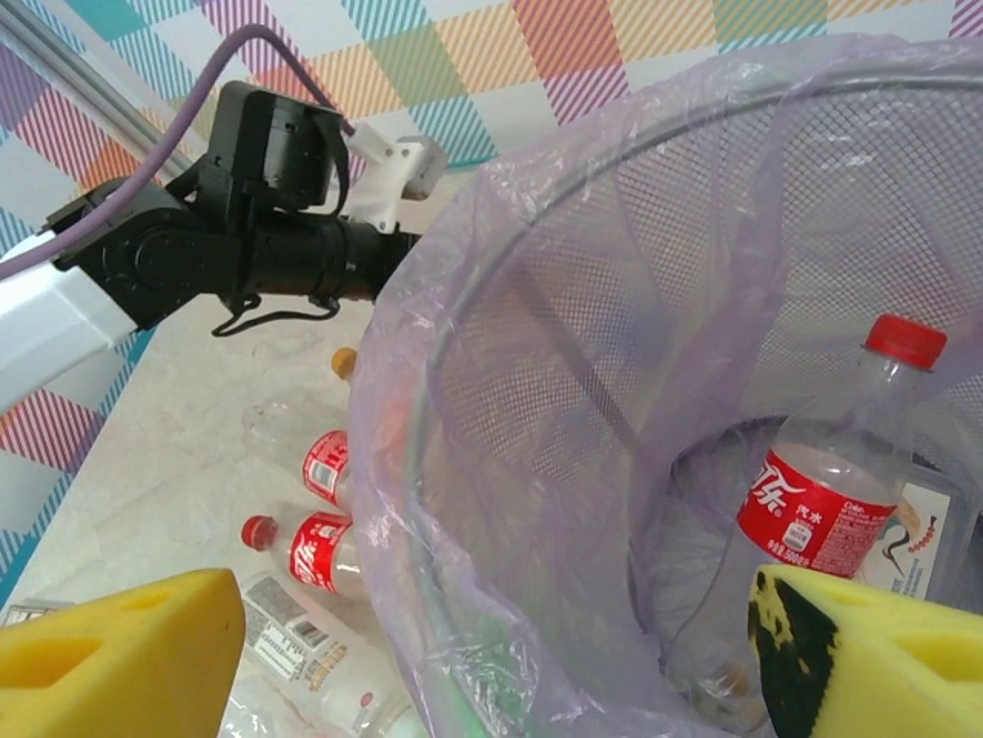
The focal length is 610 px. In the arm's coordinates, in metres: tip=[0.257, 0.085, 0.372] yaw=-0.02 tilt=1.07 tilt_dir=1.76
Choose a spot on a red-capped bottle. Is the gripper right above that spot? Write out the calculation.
Red-capped bottle: at (824, 495)
Spot straight below the gripper: (702, 714)
Error right in the picture ≈ 0.082 m
Error up in the picture ≈ 0.084 m
Picture right, in the arm's axes = (cos(yaw), sin(yaw)) = (cos(-0.02), sin(-0.02)) = (1.000, -0.020)
Picture up, in the arm's axes = (-sin(yaw), cos(yaw)) = (0.020, 1.000)
Move = error right × picture right + error up × picture up = 0.082 × (1.000, -0.020) + 0.084 × (0.020, 1.000) = (0.084, 0.082) m
Target = tip + move = (0.257, 0.085) + (0.084, 0.082) = (0.341, 0.167) m
Length of the move = √(0.084² + 0.082²) = 0.117 m
Lined up (within 0.02 m)? 0.117 ≥ 0.02, so no
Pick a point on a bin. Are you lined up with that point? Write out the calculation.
Bin: at (647, 283)
Spot straight below the gripper: (702, 714)
Error right in the picture ≈ 0.025 m, after correcting for the viewing angle (in raw pixels, the point is left of the landing spot)
Error up in the picture ≈ 0.172 m
Picture right, in the arm's axes = (cos(yaw), sin(yaw)) = (cos(-0.02), sin(-0.02)) = (1.000, -0.020)
Picture up, in the arm's axes = (-sin(yaw), cos(yaw)) = (0.020, 1.000)
Move = error right × picture right + error up × picture up = 0.025 × (1.000, -0.020) + 0.172 × (0.020, 1.000) = (0.028, 0.171) m
Target = tip + move = (0.257, 0.085) + (0.028, 0.171) = (0.285, 0.256) m
Length of the move = √(0.028² + 0.171²) = 0.173 m
Lined up (within 0.02 m)? 0.173 ≥ 0.02, so no
